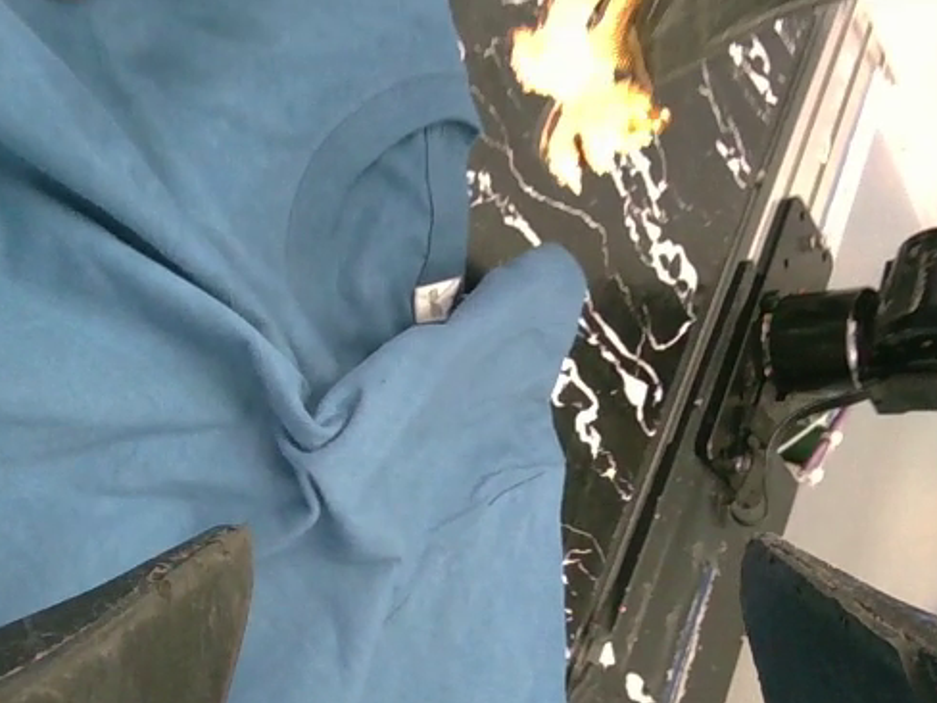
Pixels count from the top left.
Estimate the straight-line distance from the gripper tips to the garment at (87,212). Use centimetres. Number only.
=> 15.2
